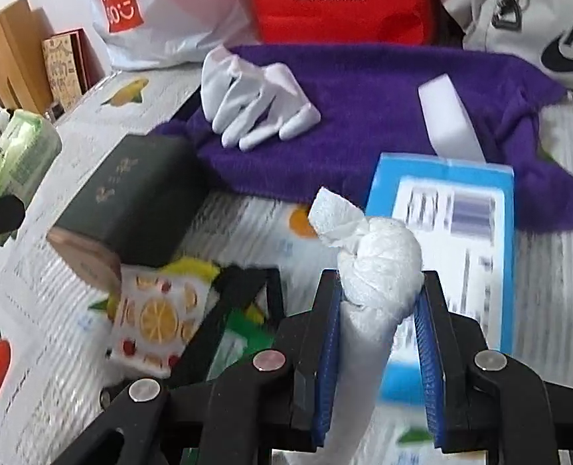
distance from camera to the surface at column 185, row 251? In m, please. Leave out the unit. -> 0.322
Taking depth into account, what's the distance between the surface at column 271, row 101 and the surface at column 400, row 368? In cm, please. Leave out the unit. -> 26.8
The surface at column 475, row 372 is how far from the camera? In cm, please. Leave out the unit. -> 7.0
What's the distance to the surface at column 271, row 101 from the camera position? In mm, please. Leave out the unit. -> 359
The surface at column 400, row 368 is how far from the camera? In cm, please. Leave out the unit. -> 17.0
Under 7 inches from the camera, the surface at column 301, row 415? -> yes
